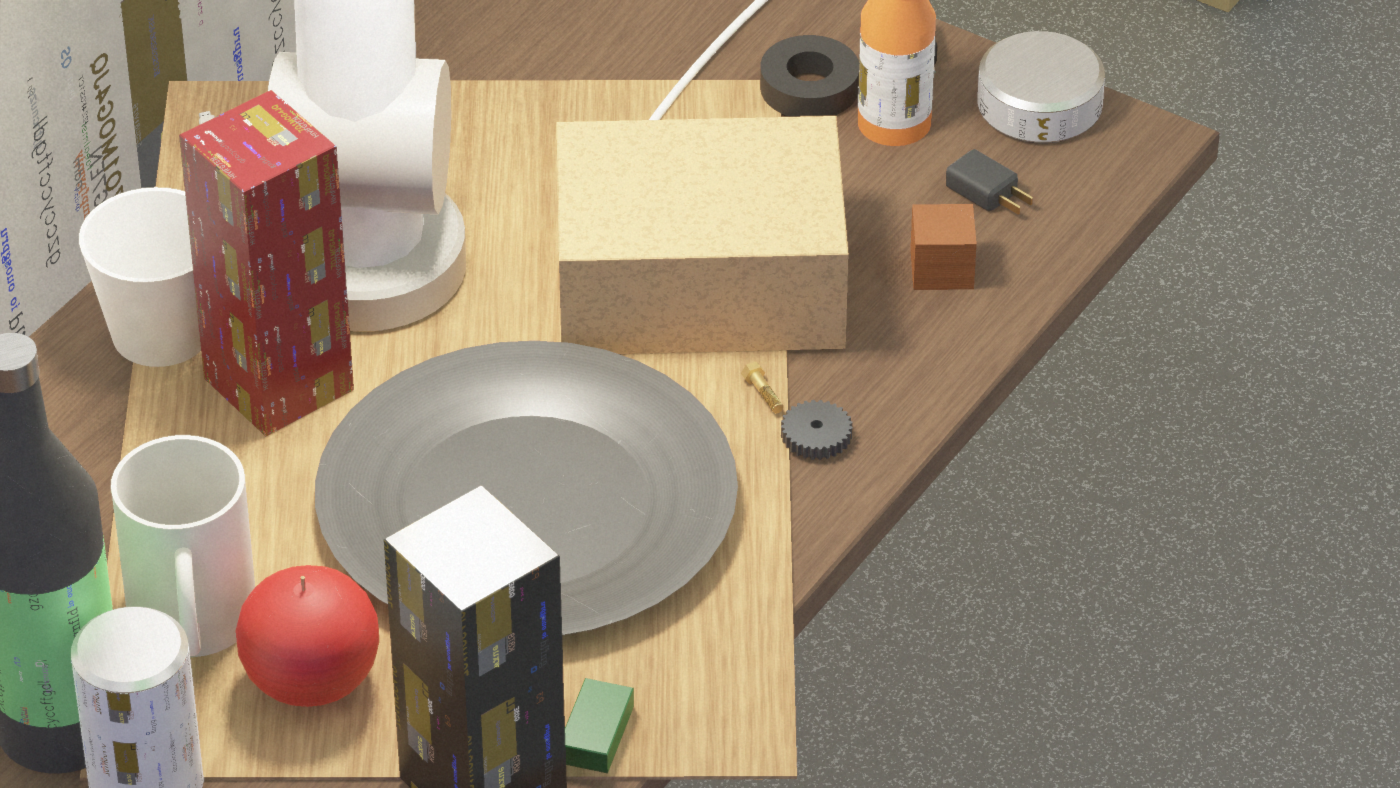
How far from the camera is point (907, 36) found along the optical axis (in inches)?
118.34

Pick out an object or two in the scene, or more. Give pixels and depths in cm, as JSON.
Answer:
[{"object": "charger", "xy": [985, 182], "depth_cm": 301.3}, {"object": "mug", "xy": [185, 536], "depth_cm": 265.3}]

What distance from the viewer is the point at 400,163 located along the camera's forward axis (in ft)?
9.347

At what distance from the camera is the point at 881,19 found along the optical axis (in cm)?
300.5

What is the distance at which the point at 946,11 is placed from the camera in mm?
4205

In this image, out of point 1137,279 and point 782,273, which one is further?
point 1137,279

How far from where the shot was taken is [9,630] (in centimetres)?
257.6

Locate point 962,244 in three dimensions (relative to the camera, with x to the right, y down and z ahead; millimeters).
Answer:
(169, -97, 2938)

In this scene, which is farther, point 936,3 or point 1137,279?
point 936,3

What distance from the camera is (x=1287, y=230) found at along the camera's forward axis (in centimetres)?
398.3

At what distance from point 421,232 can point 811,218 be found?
25.8cm

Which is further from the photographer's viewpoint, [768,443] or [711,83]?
[711,83]

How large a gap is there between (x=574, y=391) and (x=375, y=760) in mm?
323

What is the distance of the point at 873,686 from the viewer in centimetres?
358.9

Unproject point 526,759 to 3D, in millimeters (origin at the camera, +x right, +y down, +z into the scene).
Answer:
(-99, 208, 2596)

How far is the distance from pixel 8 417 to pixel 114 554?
1.012 feet

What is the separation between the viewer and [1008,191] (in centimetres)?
302.1

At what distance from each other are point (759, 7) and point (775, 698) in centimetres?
65.1
